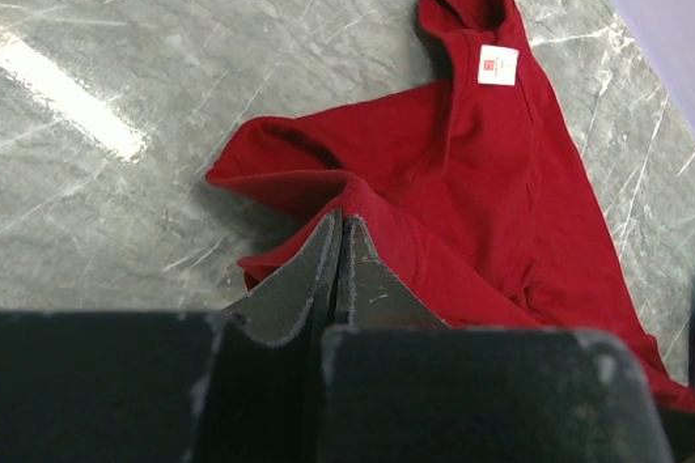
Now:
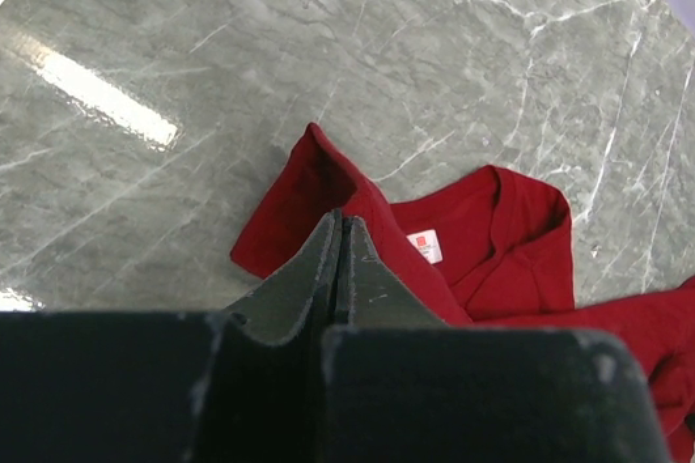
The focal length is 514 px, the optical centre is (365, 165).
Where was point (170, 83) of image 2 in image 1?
[76, 32]
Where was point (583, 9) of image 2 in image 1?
[554, 38]
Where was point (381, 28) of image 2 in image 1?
[333, 16]
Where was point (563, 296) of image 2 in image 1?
hidden
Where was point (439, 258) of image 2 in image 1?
hidden
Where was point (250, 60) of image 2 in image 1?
[176, 24]
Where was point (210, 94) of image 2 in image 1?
[122, 53]
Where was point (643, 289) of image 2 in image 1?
hidden
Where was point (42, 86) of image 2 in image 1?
out of view
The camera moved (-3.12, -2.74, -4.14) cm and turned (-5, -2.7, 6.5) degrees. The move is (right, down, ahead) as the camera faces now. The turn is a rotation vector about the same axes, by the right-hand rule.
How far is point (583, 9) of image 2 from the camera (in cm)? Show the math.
Same point in image 1: (554, 38)
Lens distortion: small
With the camera's turn undone = (554, 38) rotated by (5, 2.7, -6.5) degrees = (569, -37)
Disparity in y = -37 − 9 = -46 px
Pixels from centre = -37 − 165 = -202 px
Depth = (focal length × move down − pixels from centre × move ahead) ÷ disparity = (514 × (-2.74) − (-202) × (-4.14)) ÷ (-46) = (-1408.36 − 836.28) ÷ (-46) = -2244.64 ÷ (-46) = 48.8 cm
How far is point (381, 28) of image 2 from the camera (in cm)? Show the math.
Same point in image 1: (333, 16)
Lens distortion: small
With the camera's turn undone = (333, 16) rotated by (5, 2.7, -6.5) degrees = (337, -30)
Disparity in y = -30 − 28 = -58 px
Pixels from centre = -30 − 165 = -195 px
Depth = (focal length × move down − pixels from centre × move ahead) ÷ disparity = (514 × (-2.74) − (-195) × (-4.14)) ÷ (-58) = (-1408.36 − 807.3) ÷ (-58) = -2215.66 ÷ (-58) = 38.2 cm
